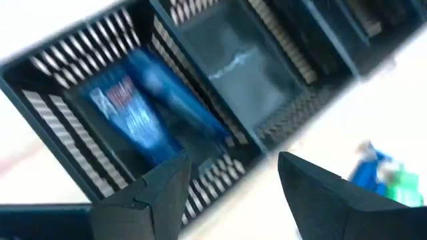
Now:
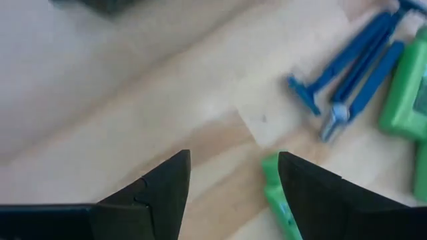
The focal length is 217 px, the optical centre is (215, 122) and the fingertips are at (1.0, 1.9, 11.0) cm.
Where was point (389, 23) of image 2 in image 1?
[370, 172]
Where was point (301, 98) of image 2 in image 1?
out of view
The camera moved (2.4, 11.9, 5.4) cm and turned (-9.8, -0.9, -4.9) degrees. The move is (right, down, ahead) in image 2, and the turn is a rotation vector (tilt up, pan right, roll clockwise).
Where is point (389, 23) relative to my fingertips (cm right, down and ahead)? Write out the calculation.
Same point in image 1: (370, 172)
Lens distortion: small
Without the rotation = (370, 172) rotated by (9.8, 0.9, 4.9) degrees = (367, 147)
Shift in y = 147 − 23 = 124 px
Pixels from centre = 147 − 122 = 25 px
Depth = (focal length × move down − pixels from centre × move ahead) / shift = (217 × 11.9 − 25 × 5.4) / 124 = (2582.3 − 135) / 124 = 2447.3 / 124 = 19.7 cm
Right of the camera ≈ 16.0 cm
Down from the camera ≈ -9.1 cm
Offset = (right, down, depth) − fingertips = (16.0, -9.1, 19.7) − (1.0, 1.9, 11.0) = (15.0, -11.0, 8.7) cm
Between the fingers? no
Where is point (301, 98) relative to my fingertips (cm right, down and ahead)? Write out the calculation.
Same point in image 1: out of view, so can't triangulate
Estimated depth ≈ 17.4 cm
Right of the camera = (x − centre x) × depth / focal length = (301 − 215) × 17.4 / 217 = 6.9 cm
Down from the camera = (y − centre y) × depth / focal length = (98 − 122) × 17.4 / 217 = -1.9 cm
Offset = (right, down, depth) − fingertips = (6.9, -1.9, 17.4) − (1.0, 1.9, 11.0) = (5.9, -3.8, 6.4) cm
Between the fingers? no
